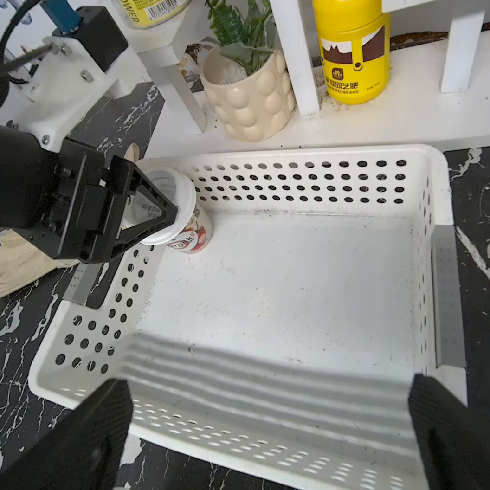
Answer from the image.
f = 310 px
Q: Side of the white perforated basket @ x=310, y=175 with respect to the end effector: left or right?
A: right
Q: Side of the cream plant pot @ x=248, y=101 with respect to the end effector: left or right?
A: left
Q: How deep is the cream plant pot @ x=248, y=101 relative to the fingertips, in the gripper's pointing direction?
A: 29.0 cm
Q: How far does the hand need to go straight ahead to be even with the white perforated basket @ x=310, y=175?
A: 21.4 cm
